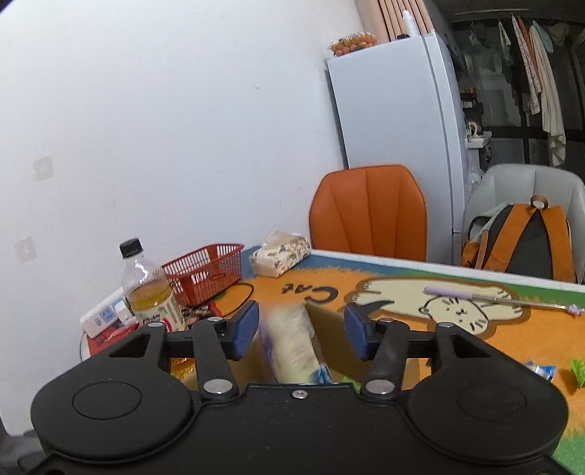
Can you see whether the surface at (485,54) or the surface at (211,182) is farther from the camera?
That would be the surface at (485,54).
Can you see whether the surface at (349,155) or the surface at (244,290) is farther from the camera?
That would be the surface at (349,155).
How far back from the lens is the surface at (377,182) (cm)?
Somewhere near 109.1 cm.
